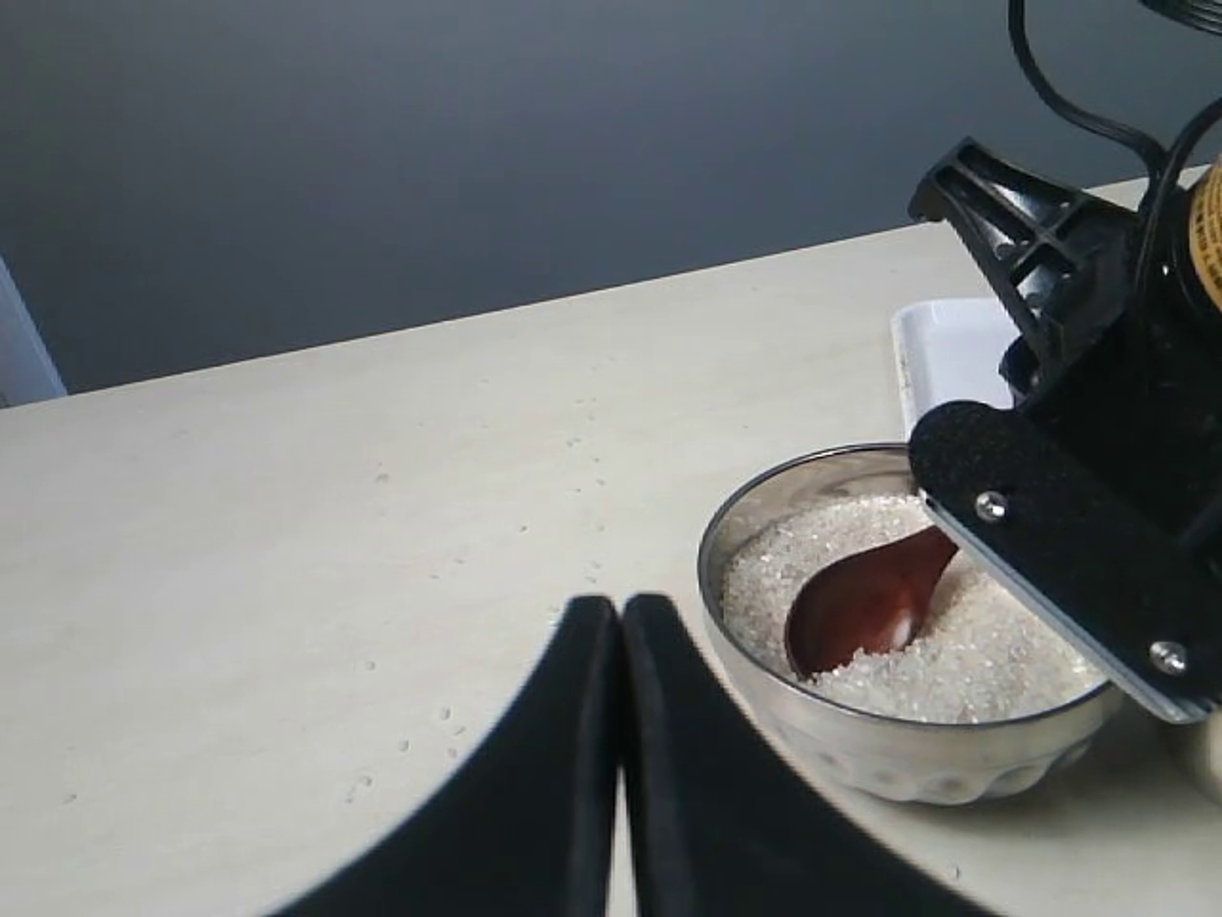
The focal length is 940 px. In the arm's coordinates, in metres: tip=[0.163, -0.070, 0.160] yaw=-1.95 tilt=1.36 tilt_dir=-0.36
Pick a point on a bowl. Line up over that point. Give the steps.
Bowl: pixel (869, 755)
Spot straight below the gripper: below the image
Gap right in the image: about 0.064 m
Gap up in the image: about 0.099 m
Image right, in the arm's axes = (cos(yaw), sin(yaw)) = (cos(-1.95), sin(-1.95)) = (-0.370, -0.929)
Image up, in the arm's axes = (-sin(yaw), cos(yaw)) = (0.929, -0.370)
Move = gap right * image right + gap up * image up = 0.064 * (-0.370, -0.929) + 0.099 * (0.929, -0.370) = (0.068, -0.096) m
Target = tip + move = (0.163, -0.070) + (0.068, -0.096) = (0.231, -0.166) m
Length of the move = sqrt(0.068^2 + (-0.096)^2) = 0.118 m
Lined up before moving (within 0.02 m)? 0.118 >= 0.02, so no
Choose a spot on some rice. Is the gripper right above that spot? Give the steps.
Rice: pixel (1003, 640)
Spot straight below the gripper: below the image
Gap right in the image: about 0.126 m
Gap up in the image: about 0.159 m
Image right, in the arm's axes = (cos(yaw), sin(yaw)) = (cos(-1.95), sin(-1.95)) = (-0.370, -0.929)
Image up, in the arm's axes = (-sin(yaw), cos(yaw)) = (0.929, -0.370)
Move = gap right * image right + gap up * image up = 0.126 * (-0.370, -0.929) + 0.159 * (0.929, -0.370) = (0.101, -0.176) m
Target = tip + move = (0.163, -0.070) + (0.101, -0.176) = (0.264, -0.246) m
Length of the move = sqrt(0.101^2 + (-0.176)^2) = 0.203 m
Lined up (within 0.02 m)? 0.203 >= 0.02, so no
